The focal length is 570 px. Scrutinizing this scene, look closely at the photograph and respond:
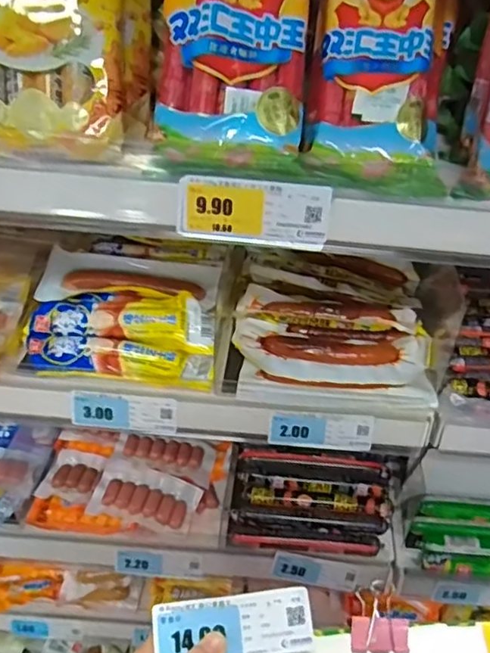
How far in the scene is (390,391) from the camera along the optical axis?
541 mm

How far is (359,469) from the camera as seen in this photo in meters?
0.657

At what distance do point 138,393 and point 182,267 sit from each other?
0.622ft

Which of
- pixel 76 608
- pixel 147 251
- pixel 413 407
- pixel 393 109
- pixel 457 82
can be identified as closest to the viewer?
pixel 393 109

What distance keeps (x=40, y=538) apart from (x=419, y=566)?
0.429m

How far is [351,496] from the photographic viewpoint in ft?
2.129

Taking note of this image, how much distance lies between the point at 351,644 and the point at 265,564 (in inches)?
10.94

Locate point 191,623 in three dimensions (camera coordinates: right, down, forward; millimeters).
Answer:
(-34, 189, 358)

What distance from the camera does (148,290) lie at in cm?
61.8

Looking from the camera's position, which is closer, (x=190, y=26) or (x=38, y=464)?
(x=190, y=26)

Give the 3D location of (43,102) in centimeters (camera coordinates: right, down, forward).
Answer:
(-13.2, -14.7, 39.3)

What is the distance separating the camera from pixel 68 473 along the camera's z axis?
69.5 centimetres

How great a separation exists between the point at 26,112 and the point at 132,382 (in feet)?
0.818

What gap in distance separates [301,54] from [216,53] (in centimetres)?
5.8

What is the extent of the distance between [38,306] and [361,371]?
33.4 cm

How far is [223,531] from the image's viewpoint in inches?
25.31

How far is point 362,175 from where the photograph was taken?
15.46 inches

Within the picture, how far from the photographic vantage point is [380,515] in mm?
642

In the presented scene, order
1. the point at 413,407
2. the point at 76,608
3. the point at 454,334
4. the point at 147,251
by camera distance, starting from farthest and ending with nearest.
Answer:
the point at 76,608 → the point at 147,251 → the point at 454,334 → the point at 413,407

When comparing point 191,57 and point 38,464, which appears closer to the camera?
point 191,57

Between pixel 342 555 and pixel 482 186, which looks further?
pixel 342 555

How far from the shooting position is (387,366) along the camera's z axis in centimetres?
54.9

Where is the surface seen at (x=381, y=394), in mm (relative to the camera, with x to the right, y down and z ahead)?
(131, 66, 541)
